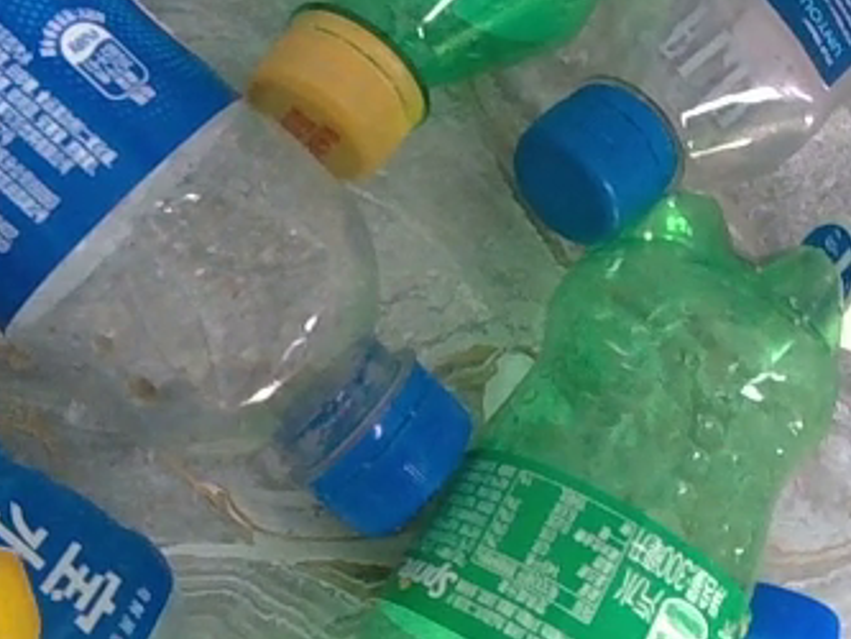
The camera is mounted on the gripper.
As the camera sees it, on which side, right or left, is the green printed label @ [545, 571] free to be touched without a sideways swipe also catching the blue label @ [11, 95]? Answer in JSON. -> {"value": "right"}
Which side, left or right, should the arm veer to deliberately nudge the blue label @ [11, 95]? Answer in JSON. -> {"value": "left"}
Ranking the objects by how close they appear to the image's bottom edge, closest first, does the blue label @ [11, 95] rank above the green bottle @ [550, 635]? Answer in JSON. -> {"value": "no"}
